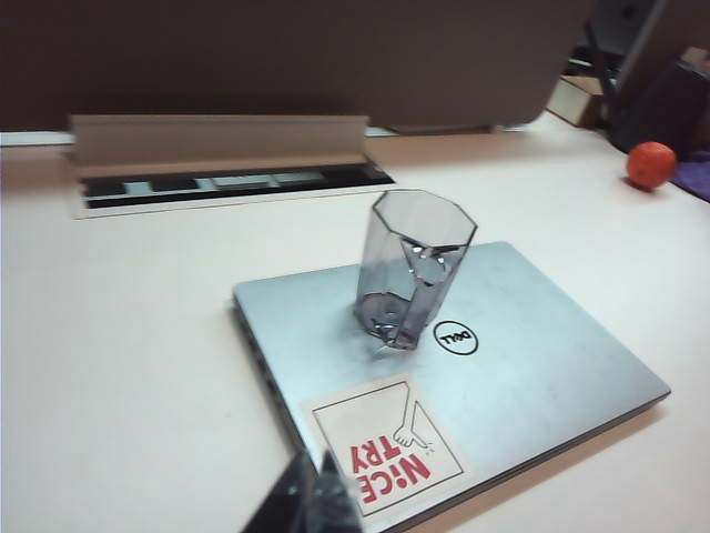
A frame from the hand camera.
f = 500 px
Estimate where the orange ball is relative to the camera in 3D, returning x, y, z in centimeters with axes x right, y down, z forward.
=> (47.6, -17.1, 84.3)
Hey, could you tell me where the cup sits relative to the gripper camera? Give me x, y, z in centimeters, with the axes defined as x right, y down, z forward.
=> (3.4, 0.0, 35.1)
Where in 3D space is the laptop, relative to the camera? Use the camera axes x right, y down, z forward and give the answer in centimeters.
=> (14.1, 8.3, 42.6)
